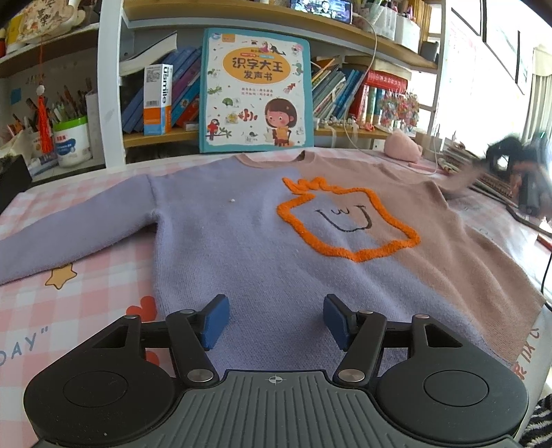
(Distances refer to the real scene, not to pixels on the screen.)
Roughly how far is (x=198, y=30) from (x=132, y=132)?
0.286m

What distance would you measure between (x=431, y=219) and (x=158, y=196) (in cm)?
34.1

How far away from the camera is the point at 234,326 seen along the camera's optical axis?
149 mm

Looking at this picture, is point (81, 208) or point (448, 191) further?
point (448, 191)

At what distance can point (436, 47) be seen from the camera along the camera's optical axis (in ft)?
1.768

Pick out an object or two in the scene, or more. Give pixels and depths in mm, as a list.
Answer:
- pink checked cloth (104, 292): 164 mm
- picture book (257, 91): 464 mm
- knit sweater (242, 242): 219 mm
- lilac sleeve (69, 228): 216 mm
- white can (72, 141): 374 mm

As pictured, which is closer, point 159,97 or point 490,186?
point 159,97

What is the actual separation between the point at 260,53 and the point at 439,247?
1.622 ft

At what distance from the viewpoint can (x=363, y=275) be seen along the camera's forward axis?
19.6cm

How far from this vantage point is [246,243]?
0.718 feet

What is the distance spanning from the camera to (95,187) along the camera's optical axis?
321mm

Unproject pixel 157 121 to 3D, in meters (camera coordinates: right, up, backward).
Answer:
(-0.229, 0.224, -0.421)

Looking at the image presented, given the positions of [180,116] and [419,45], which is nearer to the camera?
[180,116]

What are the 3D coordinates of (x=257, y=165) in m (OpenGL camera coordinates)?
(-0.030, 0.113, -0.394)

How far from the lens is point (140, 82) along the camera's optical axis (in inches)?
15.96

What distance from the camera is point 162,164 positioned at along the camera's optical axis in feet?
1.336

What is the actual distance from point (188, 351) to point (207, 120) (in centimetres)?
46.7

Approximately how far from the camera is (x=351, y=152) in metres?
0.579
